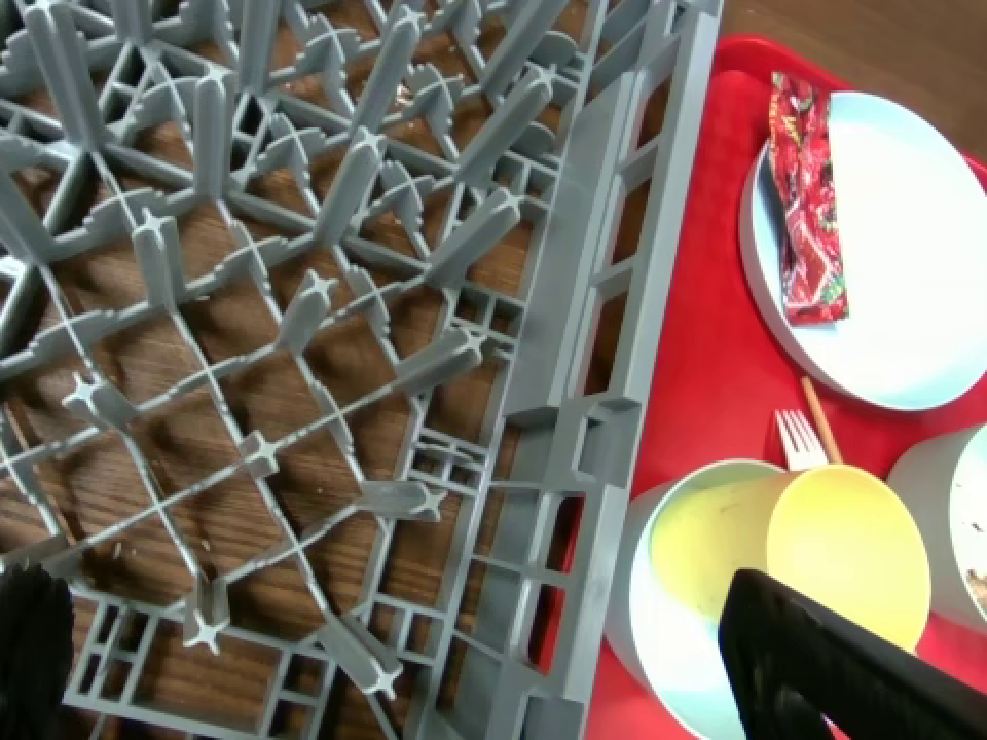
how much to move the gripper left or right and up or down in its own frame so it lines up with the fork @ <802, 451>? right by 214 mm; down by 118 mm
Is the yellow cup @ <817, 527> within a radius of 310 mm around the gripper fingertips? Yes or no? yes
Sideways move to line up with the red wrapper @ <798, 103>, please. right by 217 mm
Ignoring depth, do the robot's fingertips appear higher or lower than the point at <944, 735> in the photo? higher
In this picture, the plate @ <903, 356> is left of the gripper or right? right
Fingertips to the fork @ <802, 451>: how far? 331 mm
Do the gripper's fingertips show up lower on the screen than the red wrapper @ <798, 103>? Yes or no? yes
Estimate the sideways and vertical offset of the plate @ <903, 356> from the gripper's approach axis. right by 292 mm; down by 87 mm
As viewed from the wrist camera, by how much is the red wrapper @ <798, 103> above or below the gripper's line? up by 45 mm
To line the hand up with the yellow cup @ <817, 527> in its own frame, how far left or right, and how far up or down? right by 157 mm; down by 87 mm
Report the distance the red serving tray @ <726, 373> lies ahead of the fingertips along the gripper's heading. 244 mm
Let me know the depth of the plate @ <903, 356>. 379 mm
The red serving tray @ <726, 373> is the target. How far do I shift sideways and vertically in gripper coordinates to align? right by 175 mm; down by 83 mm
